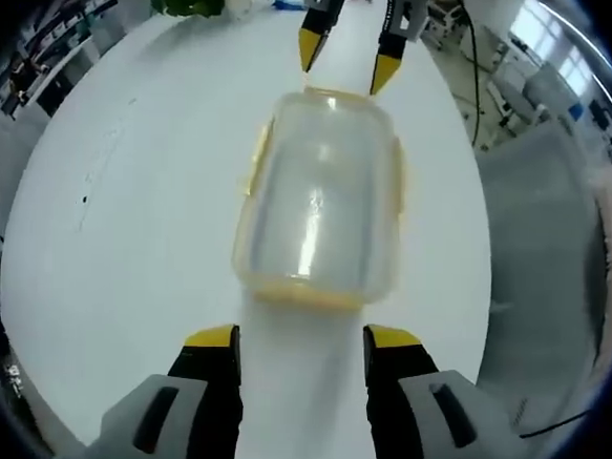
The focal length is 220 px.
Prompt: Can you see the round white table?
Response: Yes.

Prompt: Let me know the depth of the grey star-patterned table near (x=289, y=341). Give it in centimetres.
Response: I'd need a view that shows the grey star-patterned table, and this one doesn't.

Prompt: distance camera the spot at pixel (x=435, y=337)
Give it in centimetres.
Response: ~18.8 centimeters.

